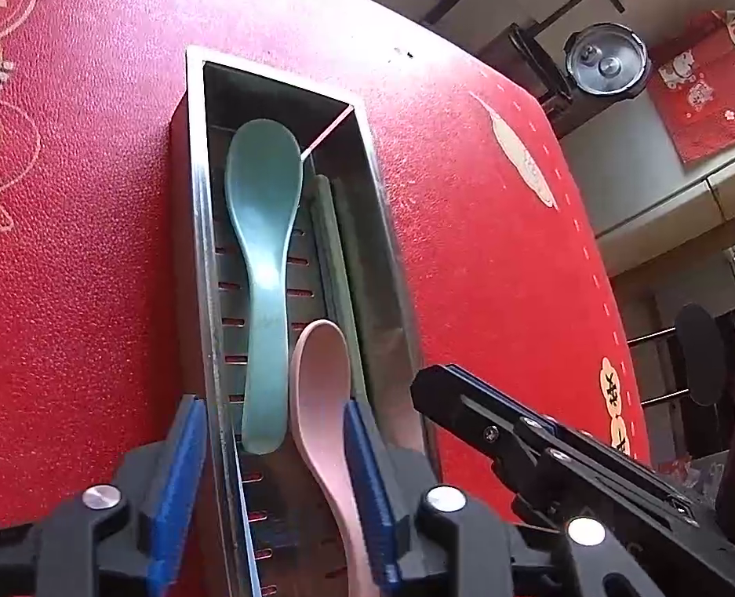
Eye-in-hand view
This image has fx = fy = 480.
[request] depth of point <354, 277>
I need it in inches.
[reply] About 8.9 inches.
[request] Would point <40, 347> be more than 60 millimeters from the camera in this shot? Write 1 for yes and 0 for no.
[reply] 1
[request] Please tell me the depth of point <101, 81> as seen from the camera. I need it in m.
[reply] About 0.188 meters.
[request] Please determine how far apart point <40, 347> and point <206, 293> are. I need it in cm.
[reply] About 6.5 centimeters.
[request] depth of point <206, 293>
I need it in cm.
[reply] About 14.6 centimeters.
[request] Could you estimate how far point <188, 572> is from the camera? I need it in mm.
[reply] About 146 millimeters.
